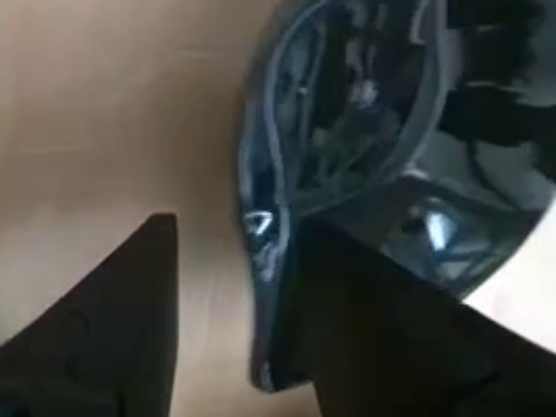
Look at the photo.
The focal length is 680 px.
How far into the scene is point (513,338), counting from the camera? Roughly 7.3 centimetres from the viewpoint.
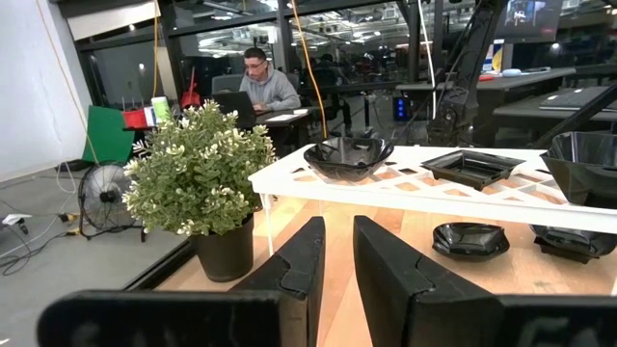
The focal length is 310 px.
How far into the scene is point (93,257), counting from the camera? Roughly 225.4 centimetres from the viewpoint.
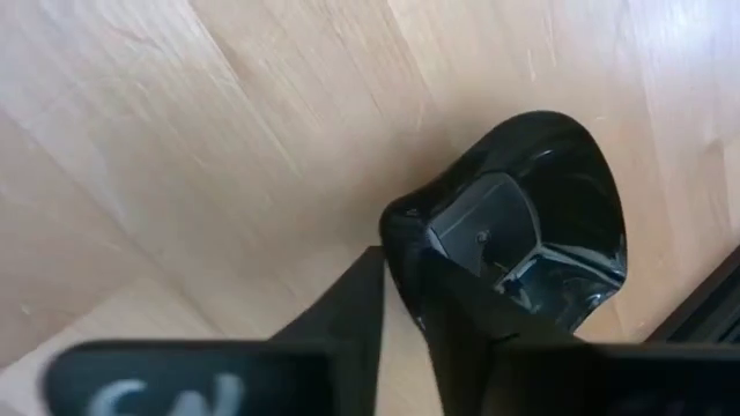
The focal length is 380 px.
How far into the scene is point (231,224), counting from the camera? Roughly 10.1 centimetres from the viewpoint.
